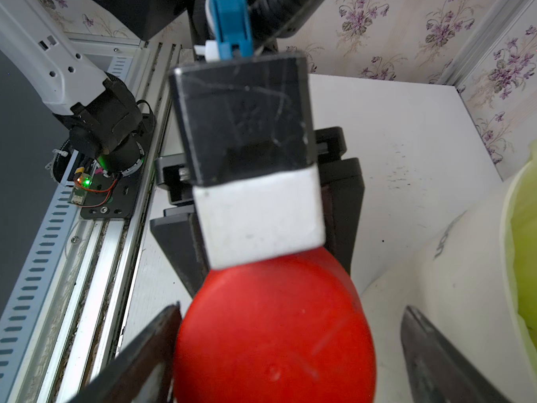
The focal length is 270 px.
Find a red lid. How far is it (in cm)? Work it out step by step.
Location: (275, 345)
Edges: (180, 328), (368, 328)
Size in the image = 368 - 180 = 188 px
Real size: about 5.7 cm
Distance from the camera = focal length * real size / size in the image = 270 * 5.7 / 188 = 8.2 cm
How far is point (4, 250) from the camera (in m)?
0.37
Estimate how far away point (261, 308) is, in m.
0.08
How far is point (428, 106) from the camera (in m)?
0.67
